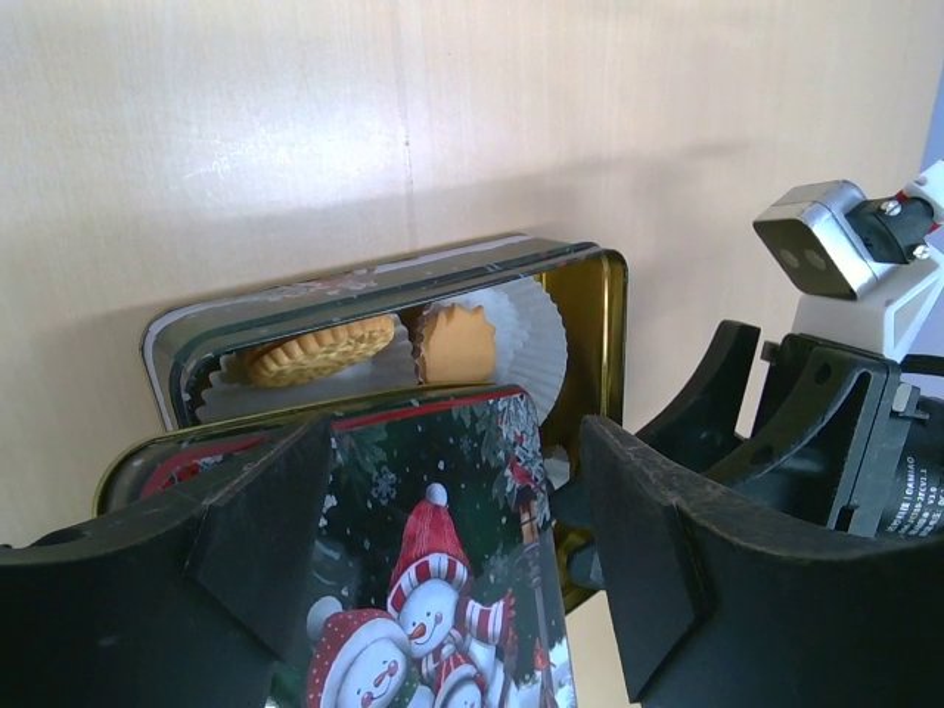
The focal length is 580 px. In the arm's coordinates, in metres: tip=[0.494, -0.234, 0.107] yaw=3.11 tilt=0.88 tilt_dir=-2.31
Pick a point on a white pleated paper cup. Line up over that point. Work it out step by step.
White pleated paper cup: at (230, 397)
Going straight down, the gripper lands at: (381, 390)
Gap right in the picture ≈ -0.038 m
Gap up in the picture ≈ -0.001 m
Picture right, in the arm's axes = (cos(yaw), sin(yaw)) = (cos(3.11), sin(3.11)) = (-1.000, 0.032)
Picture up, in the arm's axes = (-sin(yaw), cos(yaw)) = (-0.032, -1.000)
Move = gap right · picture right + gap up · picture up = -0.038 · (-1.000, 0.032) + (-0.001) · (-0.032, -1.000) = (0.038, 0.000) m
Goal = tip + move = (0.494, -0.234) + (0.038, 0.000) = (0.532, -0.234) m
Length of the move = √(0.038² + 0.000²) = 0.038 m
Lined up before moving (within 0.02 m)? 0.038 ≥ 0.02, so no
